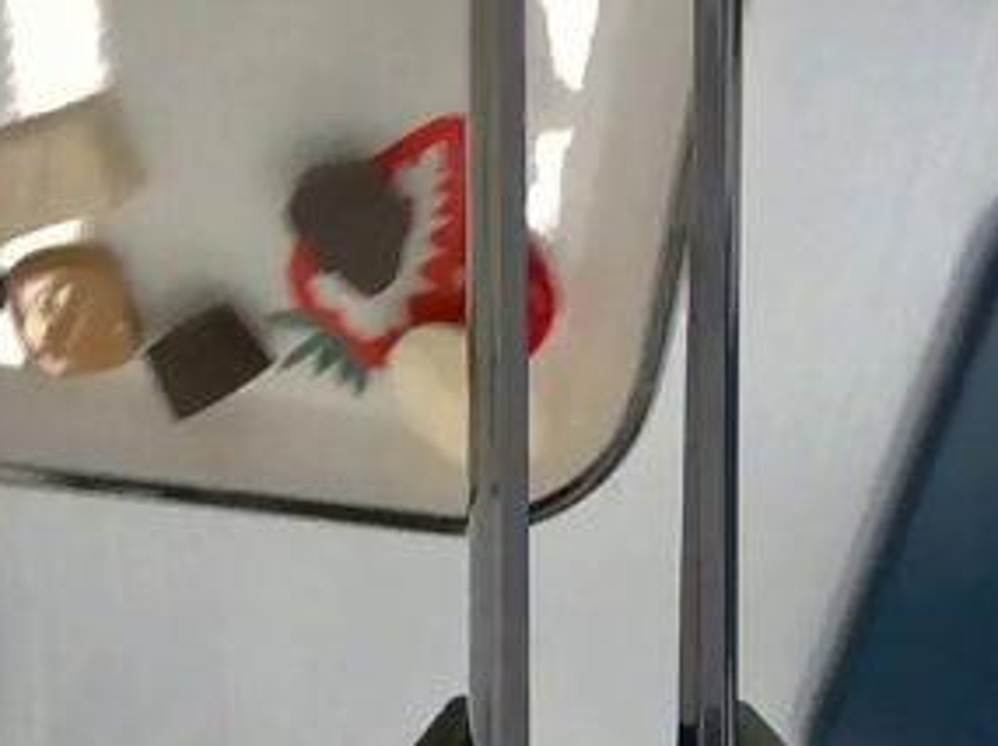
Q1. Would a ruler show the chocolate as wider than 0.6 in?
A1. Yes.

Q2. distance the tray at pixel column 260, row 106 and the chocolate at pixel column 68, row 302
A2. Around 2.3 in.

